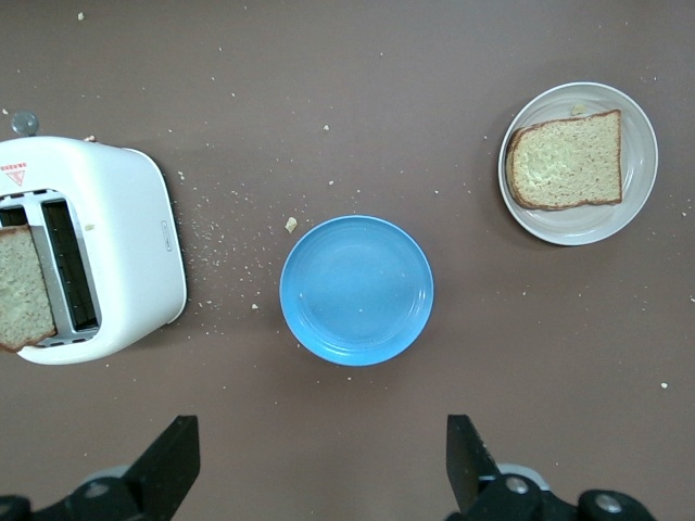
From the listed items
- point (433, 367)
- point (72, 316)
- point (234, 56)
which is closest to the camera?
point (72, 316)

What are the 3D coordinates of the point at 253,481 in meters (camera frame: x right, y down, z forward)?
(-0.142, 0.315, 0.608)

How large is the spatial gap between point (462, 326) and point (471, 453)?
468 millimetres

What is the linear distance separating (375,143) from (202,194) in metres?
0.234

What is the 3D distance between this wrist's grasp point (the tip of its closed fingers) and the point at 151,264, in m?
0.372

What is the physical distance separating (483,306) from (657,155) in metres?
0.293

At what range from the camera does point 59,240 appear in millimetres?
405

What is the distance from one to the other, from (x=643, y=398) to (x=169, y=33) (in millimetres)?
797

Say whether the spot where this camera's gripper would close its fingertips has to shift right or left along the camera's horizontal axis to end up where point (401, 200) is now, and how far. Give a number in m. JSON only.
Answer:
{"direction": "right", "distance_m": 0.075}

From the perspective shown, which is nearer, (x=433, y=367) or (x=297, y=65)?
(x=297, y=65)

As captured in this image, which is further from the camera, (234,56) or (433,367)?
(433,367)

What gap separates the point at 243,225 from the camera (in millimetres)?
553

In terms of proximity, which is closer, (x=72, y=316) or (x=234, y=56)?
(x=72, y=316)

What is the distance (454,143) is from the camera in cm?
53.7

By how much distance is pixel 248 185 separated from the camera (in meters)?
0.545

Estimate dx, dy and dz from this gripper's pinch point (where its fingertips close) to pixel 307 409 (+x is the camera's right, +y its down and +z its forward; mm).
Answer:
(-51, 141, 426)

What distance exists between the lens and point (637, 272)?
559mm

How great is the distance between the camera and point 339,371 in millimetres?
582

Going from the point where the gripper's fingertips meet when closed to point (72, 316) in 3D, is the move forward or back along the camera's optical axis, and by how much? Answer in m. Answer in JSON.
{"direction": "forward", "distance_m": 0.248}

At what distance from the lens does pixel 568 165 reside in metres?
0.517

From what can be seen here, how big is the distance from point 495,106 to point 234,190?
1.153 feet

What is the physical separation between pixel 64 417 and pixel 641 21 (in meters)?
0.927

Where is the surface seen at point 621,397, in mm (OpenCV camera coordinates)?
(379, 186, 584)

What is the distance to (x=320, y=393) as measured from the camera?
1.925 feet

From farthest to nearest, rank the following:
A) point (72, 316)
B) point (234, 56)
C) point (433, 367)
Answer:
point (433, 367) > point (234, 56) > point (72, 316)

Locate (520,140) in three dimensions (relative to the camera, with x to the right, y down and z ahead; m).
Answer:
(0.208, -0.153, 0.513)

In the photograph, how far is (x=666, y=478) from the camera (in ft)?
1.972
